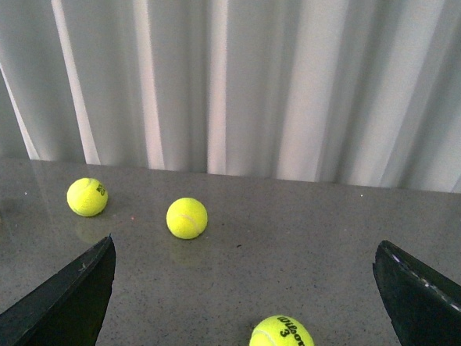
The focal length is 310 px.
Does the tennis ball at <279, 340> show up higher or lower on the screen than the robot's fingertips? In the image, the tennis ball at <279, 340> appears lower than the robot's fingertips.
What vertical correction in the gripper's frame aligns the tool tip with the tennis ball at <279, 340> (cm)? Shift 22 centimeters down.
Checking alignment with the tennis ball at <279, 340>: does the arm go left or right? Right.
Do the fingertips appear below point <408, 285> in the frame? No.
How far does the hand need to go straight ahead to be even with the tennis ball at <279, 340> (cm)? Around 11 centimeters to go.
